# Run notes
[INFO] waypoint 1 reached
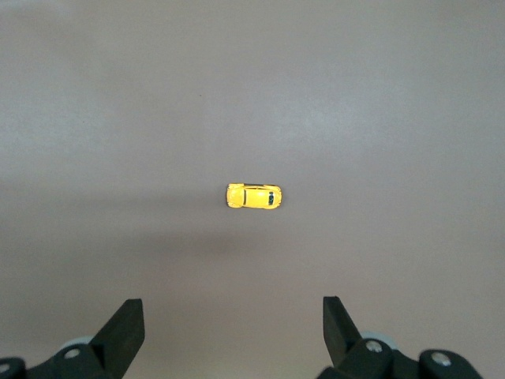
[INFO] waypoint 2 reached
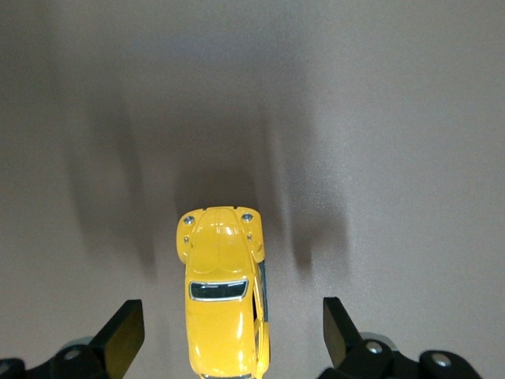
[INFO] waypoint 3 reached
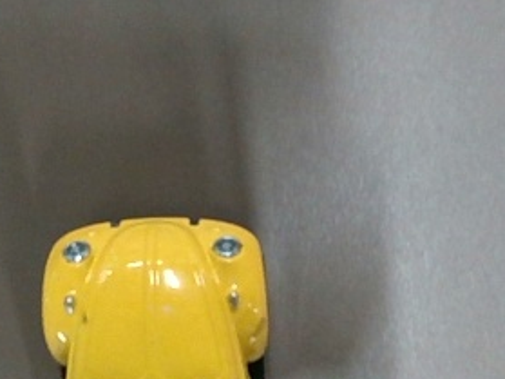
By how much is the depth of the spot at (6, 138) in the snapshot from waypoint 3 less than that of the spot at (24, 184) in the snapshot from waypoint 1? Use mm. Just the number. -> 486
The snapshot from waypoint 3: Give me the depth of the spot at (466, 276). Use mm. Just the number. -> 160
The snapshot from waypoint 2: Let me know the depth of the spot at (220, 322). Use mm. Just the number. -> 134
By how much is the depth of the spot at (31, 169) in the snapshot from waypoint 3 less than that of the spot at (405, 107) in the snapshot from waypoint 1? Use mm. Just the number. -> 423
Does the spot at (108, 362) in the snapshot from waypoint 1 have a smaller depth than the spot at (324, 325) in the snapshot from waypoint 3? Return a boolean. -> True
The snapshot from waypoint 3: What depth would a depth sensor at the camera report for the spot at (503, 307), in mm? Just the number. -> 162
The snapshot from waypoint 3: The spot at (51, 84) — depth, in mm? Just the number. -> 148
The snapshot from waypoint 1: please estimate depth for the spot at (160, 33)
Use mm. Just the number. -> 584
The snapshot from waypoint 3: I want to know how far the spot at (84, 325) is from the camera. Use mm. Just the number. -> 126
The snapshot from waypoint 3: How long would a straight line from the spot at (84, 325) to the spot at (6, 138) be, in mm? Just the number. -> 49
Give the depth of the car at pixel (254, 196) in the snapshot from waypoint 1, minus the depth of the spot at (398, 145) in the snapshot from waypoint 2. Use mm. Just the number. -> 400
